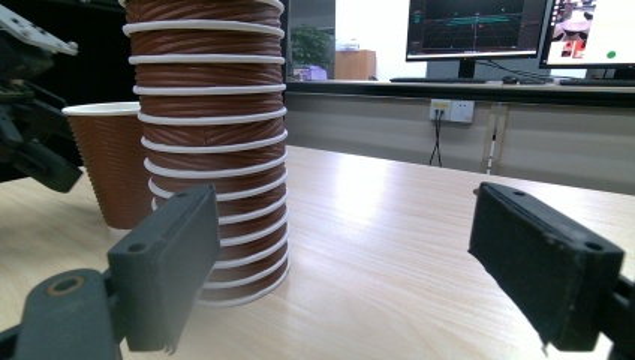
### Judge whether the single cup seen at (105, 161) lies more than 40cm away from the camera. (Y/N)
N

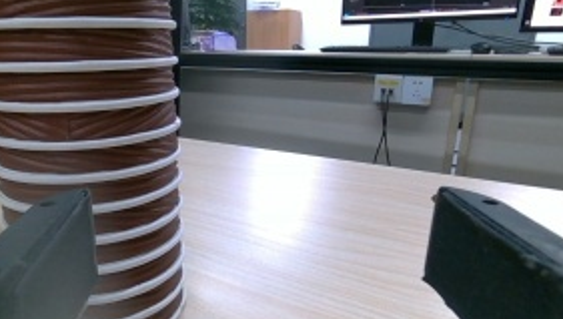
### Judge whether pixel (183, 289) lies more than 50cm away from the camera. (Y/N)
N

